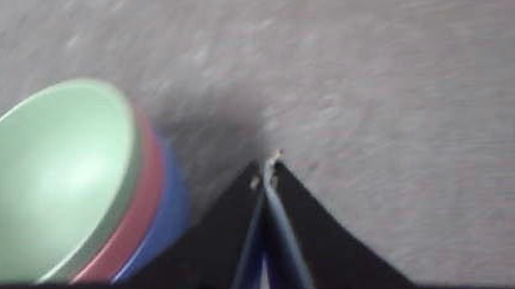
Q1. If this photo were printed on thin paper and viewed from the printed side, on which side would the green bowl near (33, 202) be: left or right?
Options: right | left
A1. left

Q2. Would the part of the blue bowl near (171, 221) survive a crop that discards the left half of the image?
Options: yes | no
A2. no

